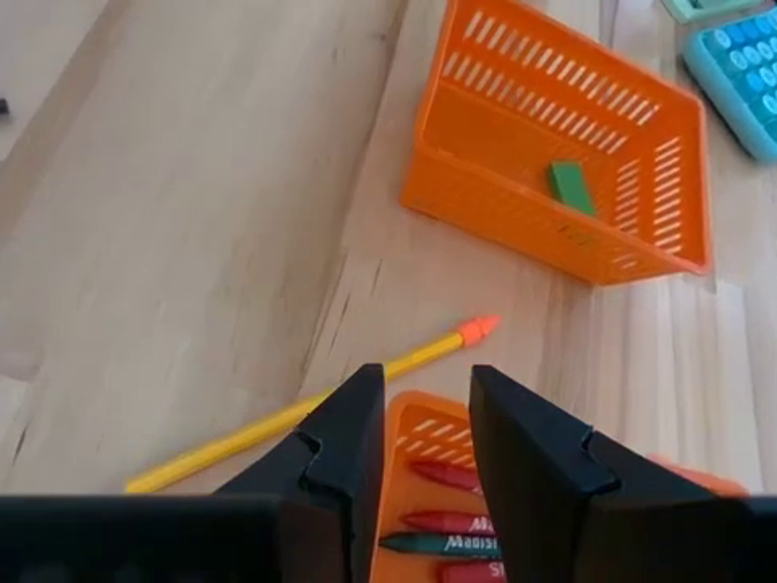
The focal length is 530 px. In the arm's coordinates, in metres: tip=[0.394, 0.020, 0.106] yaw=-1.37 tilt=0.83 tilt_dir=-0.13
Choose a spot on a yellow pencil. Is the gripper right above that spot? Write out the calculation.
Yellow pencil: pixel (266, 428)
Where the gripper would land: (314, 453)
Offset right in the picture ~ -0.020 m
Offset up in the picture ~ 0.007 m
Picture right, in the arm's axes = (cos(yaw), sin(yaw)) = (cos(-1.37), sin(-1.37)) = (0.199, -0.980)
Picture up, in the arm's axes = (-sin(yaw), cos(yaw)) = (0.980, 0.199)
Move = offset right * picture right + offset up * picture up = -0.020 * (0.199, -0.980) + 0.007 * (0.980, 0.199) = (0.003, 0.021) m
Goal = tip + move = (0.394, 0.020) + (0.003, 0.021) = (0.397, 0.041) m
Distance to move = sqrt(0.003**2 + 0.021**2) = 0.021 m
Lined up (within 0.02 m)? 0.021 >= 0.02, so no
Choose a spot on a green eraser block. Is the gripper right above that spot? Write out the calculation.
Green eraser block: pixel (568, 185)
Where the gripper would land: (314, 453)
Offset right in the picture ~ 0.134 m
Offset up in the picture ~ 0.149 m
Picture right, in the arm's axes = (cos(yaw), sin(yaw)) = (cos(-1.37), sin(-1.37)) = (0.199, -0.980)
Picture up, in the arm's axes = (-sin(yaw), cos(yaw)) = (0.980, 0.199)
Move = offset right * picture right + offset up * picture up = 0.134 * (0.199, -0.980) + 0.149 * (0.980, 0.199) = (0.173, -0.102) m
Goal = tip + move = (0.394, 0.020) + (0.173, -0.102) = (0.567, -0.082) m
Distance to move = sqrt(0.173**2 + (-0.102)**2) = 0.201 m
Lined up (within 0.02 m)? 0.201 >= 0.02, so no
